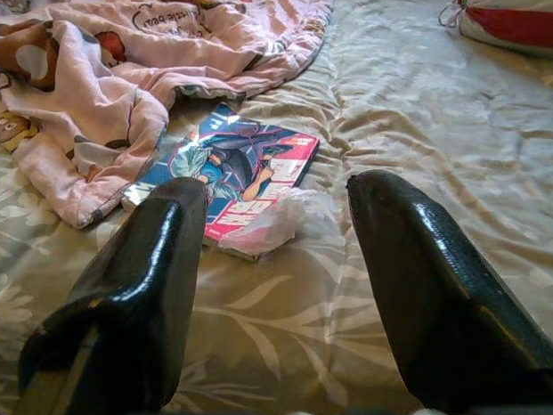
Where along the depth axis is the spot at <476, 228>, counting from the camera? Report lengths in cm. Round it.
Approx. 40 cm.
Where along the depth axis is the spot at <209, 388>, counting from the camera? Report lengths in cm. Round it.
Approx. 33 cm.
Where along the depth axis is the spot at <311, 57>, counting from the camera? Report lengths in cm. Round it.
Approx. 66 cm.
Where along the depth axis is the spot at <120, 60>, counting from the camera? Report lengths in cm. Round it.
Approx. 56 cm.
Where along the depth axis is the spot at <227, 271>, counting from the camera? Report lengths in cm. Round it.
Approx. 33 cm.
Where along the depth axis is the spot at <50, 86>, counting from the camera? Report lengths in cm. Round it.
Approx. 48 cm.
